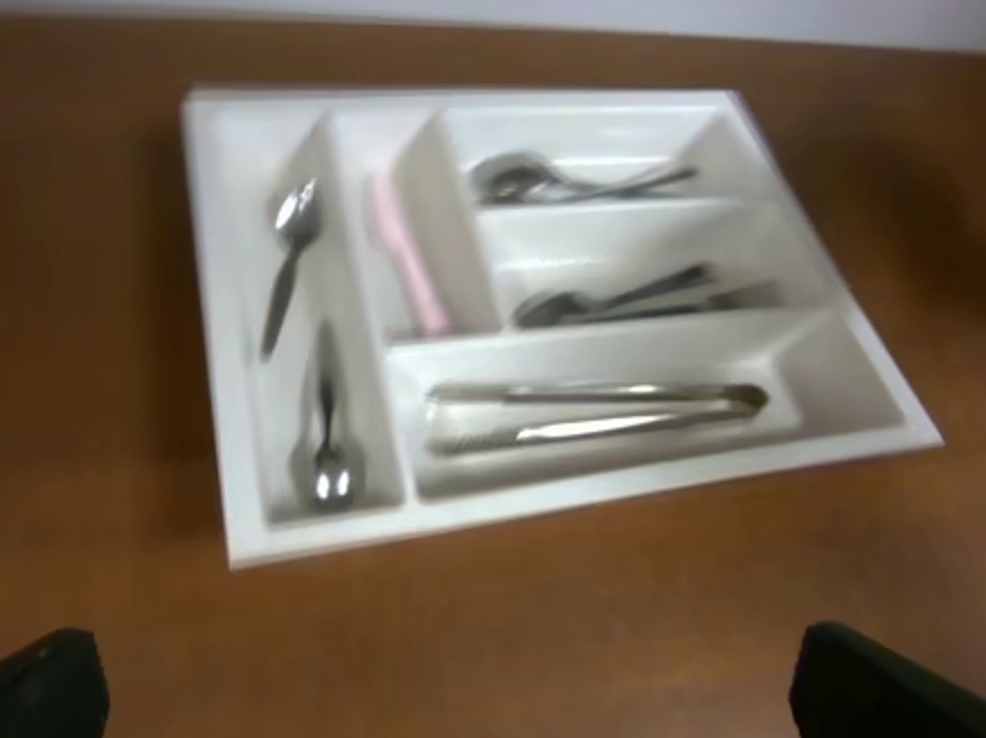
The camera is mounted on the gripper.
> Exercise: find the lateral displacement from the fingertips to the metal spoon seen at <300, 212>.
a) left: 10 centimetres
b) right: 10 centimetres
a
